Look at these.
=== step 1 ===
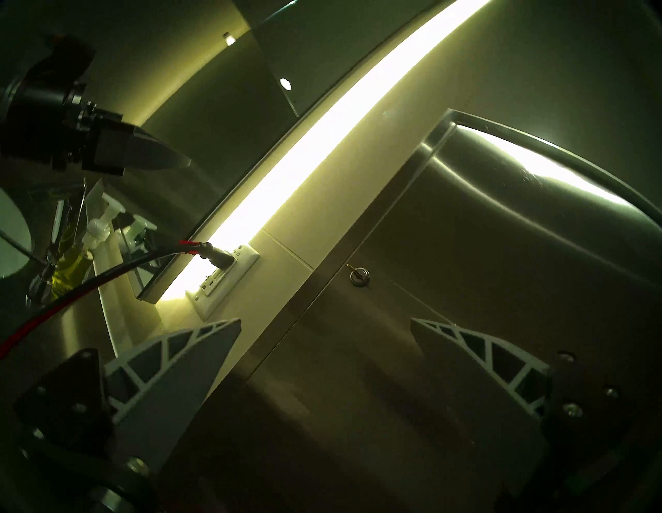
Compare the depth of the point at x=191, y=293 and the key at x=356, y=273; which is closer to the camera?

It looks like the key at x=356, y=273 is nearer.

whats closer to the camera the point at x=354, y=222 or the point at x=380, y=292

The point at x=380, y=292.

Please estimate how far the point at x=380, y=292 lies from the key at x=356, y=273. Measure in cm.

That's roughly 3 centimeters.

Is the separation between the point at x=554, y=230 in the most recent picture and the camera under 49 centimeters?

yes

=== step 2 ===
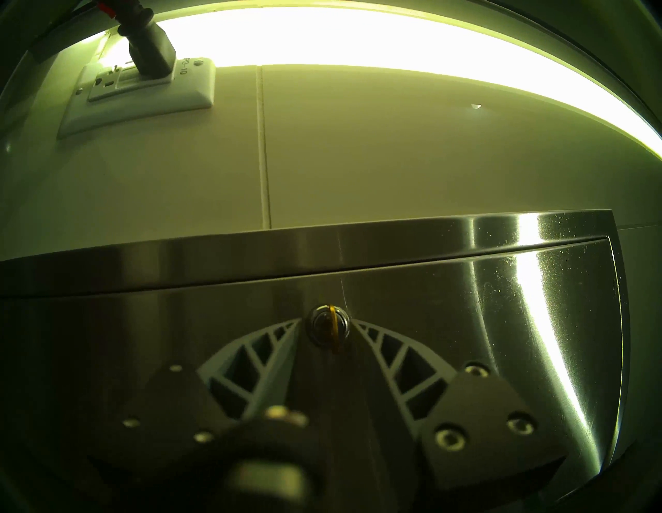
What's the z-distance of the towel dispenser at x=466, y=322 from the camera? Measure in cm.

That's 14 centimeters.

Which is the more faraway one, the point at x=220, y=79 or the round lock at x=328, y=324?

The more distant is the point at x=220, y=79.

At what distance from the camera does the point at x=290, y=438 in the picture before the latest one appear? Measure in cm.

Approximately 23 centimeters.

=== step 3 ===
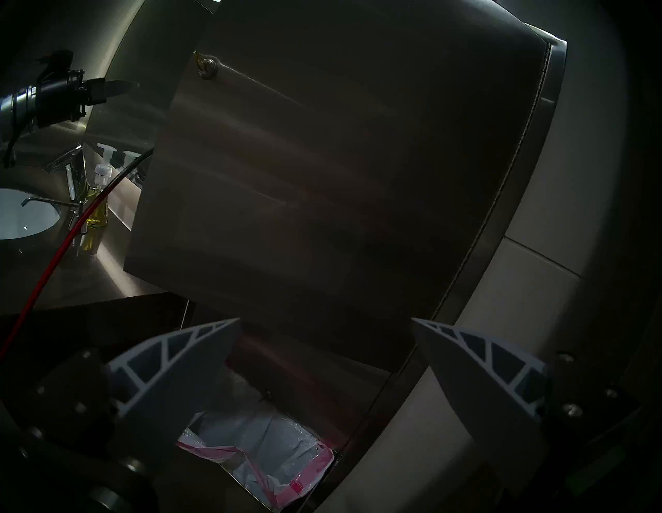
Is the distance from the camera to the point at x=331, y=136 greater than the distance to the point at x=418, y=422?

no

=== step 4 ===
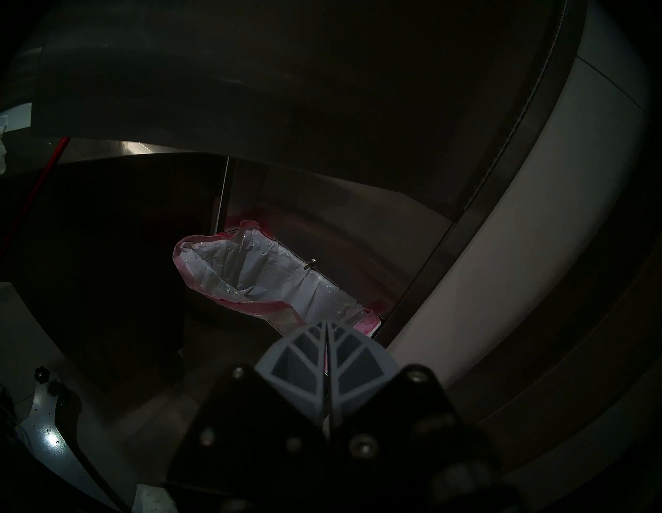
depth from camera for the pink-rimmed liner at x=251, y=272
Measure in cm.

Looks like 62 centimeters.

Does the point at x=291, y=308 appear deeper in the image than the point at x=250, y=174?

no

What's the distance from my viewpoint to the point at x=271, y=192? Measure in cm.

Maybe 55 centimeters.

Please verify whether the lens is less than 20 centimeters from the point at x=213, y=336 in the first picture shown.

yes

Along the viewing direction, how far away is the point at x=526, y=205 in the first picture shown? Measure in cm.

The point at x=526, y=205 in the first picture shown sits about 25 centimeters away.

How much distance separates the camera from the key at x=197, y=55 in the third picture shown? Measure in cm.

That's 23 centimeters.

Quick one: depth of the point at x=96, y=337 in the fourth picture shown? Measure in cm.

About 48 centimeters from the camera.

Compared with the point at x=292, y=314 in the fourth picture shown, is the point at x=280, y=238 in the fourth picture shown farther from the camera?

yes

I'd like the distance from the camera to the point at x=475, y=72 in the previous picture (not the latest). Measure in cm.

I'd say 25 centimeters.

